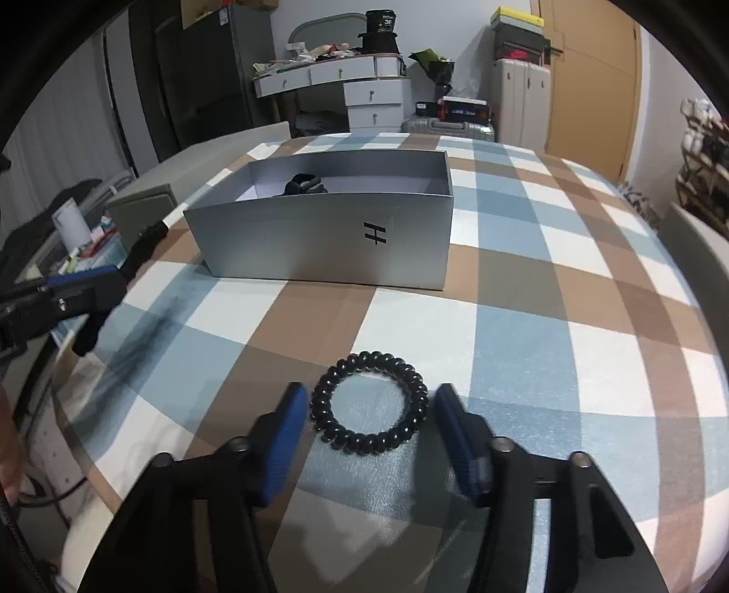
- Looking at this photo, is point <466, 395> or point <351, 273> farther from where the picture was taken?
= point <351, 273>
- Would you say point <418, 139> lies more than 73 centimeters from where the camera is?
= no
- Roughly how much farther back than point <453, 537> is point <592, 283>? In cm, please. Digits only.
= 8.7
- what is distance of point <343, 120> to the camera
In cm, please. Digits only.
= 158.6
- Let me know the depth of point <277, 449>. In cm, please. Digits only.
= 7.6
